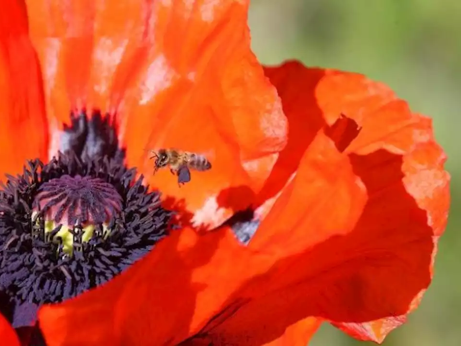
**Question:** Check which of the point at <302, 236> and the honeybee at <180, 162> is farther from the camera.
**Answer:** The honeybee at <180, 162>, I'd say.

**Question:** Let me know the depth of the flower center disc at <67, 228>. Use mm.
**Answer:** Close to 249 mm.

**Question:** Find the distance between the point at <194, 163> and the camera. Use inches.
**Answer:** About 10.3 in from the camera.

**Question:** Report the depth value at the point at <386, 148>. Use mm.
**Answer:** Roughly 247 mm.

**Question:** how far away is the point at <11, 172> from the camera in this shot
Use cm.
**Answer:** Its depth is about 28.0 cm.

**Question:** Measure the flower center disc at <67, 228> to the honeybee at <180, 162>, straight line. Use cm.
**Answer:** roughly 3.0 cm

